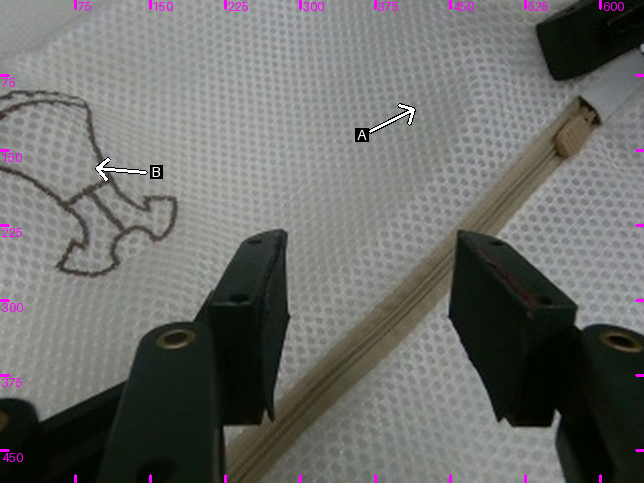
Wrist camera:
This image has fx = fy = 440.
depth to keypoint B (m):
0.174
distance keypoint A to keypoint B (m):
0.134
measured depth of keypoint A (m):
0.191
